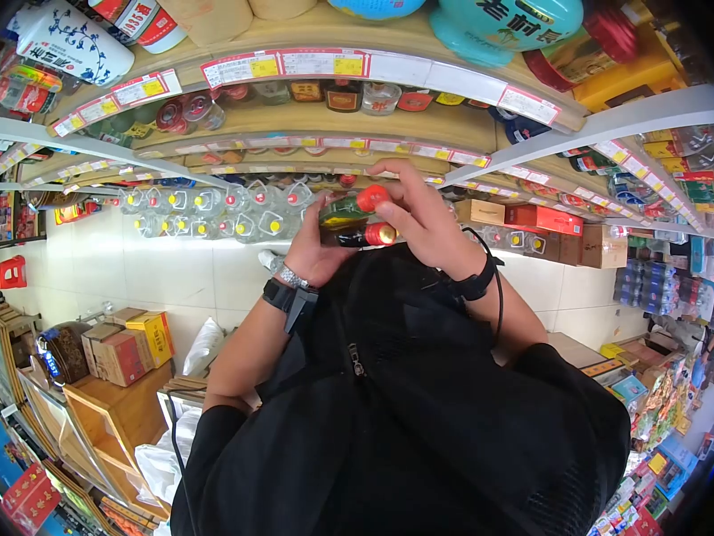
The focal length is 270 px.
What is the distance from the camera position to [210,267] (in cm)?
142.4

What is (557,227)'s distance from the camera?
3.136ft

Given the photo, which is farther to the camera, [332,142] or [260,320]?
[332,142]

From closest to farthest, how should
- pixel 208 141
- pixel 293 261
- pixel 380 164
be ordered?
pixel 380 164 < pixel 293 261 < pixel 208 141

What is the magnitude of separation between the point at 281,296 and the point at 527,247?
1485 mm

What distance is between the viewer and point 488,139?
51.5 cm

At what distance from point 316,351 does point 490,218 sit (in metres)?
1.094

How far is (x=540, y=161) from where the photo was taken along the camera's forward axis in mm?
525

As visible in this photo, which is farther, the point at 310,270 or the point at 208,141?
the point at 208,141

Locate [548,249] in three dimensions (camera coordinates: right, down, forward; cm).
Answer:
(106.5, -10.8, 125.1)

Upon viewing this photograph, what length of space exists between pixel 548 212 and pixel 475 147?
71.1 centimetres

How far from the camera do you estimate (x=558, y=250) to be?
116.5 cm

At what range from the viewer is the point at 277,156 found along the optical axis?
757 mm

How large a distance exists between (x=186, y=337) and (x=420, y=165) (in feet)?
5.356

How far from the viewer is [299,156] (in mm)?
762

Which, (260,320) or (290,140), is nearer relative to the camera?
(260,320)

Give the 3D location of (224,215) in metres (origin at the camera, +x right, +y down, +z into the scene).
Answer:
(-0.656, -0.266, 1.231)

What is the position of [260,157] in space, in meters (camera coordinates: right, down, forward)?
(-0.294, -0.344, 0.762)

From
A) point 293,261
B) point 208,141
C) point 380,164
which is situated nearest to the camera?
point 380,164

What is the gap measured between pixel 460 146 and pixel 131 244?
6.354 feet

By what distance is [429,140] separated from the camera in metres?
0.510

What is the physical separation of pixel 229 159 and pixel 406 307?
69.8 centimetres

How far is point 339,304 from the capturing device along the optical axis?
36.3 centimetres
